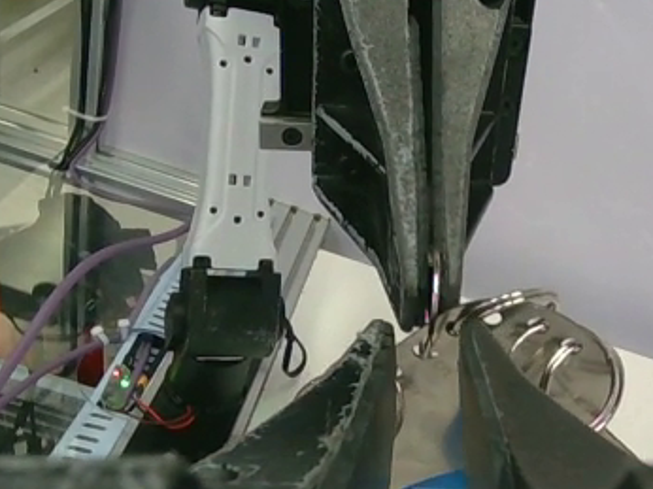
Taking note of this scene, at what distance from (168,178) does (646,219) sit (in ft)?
1.800

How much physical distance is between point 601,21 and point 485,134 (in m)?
0.567

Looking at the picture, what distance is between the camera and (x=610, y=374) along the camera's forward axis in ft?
0.469

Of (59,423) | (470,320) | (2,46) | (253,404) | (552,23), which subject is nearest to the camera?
(470,320)

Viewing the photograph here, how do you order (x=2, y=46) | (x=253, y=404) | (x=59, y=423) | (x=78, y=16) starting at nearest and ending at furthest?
(x=59, y=423) → (x=253, y=404) → (x=78, y=16) → (x=2, y=46)

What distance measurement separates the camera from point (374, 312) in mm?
784

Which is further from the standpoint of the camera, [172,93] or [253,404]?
[172,93]

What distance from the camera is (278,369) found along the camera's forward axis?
27.26 inches

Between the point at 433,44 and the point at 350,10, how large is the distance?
0.80 inches

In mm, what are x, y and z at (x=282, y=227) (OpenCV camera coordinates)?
(-48, -19, 859)

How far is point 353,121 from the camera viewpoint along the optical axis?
0.200m

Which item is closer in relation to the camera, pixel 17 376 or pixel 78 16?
pixel 17 376

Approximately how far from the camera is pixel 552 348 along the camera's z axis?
5.64 inches

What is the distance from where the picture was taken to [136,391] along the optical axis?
0.638m

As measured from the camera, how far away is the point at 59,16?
102.63 inches

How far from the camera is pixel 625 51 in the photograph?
700 millimetres

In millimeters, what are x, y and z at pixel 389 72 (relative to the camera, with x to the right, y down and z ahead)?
(14, -38, 164)

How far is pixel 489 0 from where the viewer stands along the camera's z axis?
17.1cm

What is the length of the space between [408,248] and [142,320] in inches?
22.88

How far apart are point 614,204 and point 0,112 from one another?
2.318ft

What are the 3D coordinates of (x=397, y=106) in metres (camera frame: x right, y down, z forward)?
(0.016, -0.030, 0.162)

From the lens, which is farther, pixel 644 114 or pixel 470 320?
pixel 644 114

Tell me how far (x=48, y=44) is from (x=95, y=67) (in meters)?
1.862
